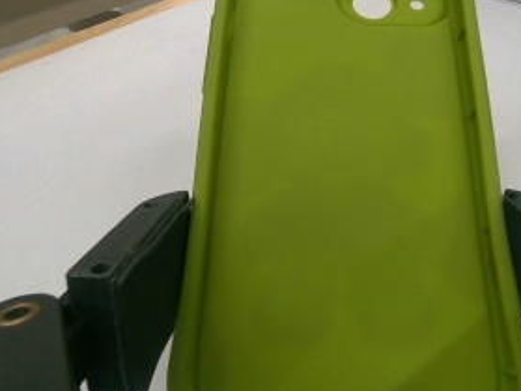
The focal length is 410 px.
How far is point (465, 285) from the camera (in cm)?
8.7
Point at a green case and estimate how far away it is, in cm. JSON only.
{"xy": [352, 317], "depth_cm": 8.5}
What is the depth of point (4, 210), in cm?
21.1
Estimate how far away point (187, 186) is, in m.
0.206
